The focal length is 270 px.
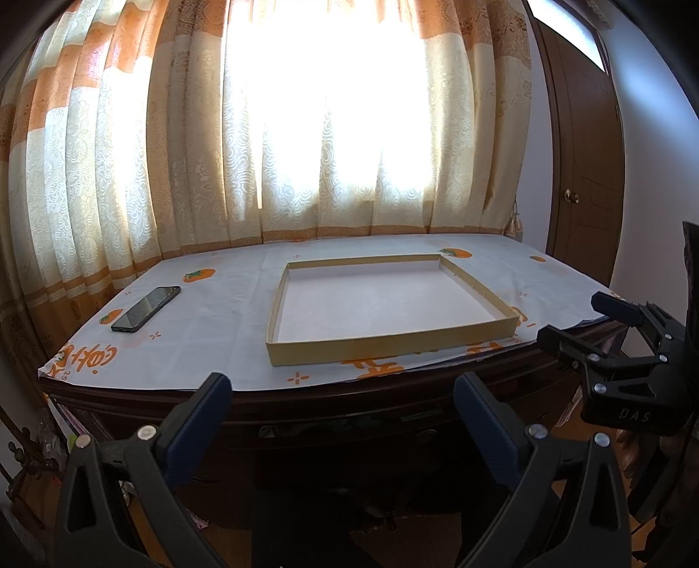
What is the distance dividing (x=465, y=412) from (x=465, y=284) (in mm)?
368

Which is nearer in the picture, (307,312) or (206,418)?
(206,418)

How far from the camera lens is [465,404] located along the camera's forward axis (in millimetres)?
92

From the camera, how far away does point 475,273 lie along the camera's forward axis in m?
0.481

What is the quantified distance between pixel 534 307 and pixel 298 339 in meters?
0.364

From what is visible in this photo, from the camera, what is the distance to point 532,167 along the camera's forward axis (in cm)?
74.0

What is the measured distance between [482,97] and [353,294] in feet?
2.435

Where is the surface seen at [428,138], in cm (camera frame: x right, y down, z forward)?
(25.5, -47.1, 65.3)

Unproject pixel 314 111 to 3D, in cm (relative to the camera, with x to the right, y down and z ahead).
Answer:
(-7.0, -48.4, 56.6)

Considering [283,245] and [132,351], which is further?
[283,245]

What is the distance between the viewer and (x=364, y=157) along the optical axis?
25.46 inches

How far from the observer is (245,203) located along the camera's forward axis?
2.173ft

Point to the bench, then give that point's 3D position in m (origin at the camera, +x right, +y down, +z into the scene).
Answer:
[306, 396], at (-0.033, 0.092, 0.238)

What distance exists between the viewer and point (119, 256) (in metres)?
0.600

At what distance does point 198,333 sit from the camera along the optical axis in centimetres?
32.5

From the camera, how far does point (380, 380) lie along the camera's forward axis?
0.252 meters

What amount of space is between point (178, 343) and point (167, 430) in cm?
29.4

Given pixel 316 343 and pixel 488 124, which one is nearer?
pixel 316 343
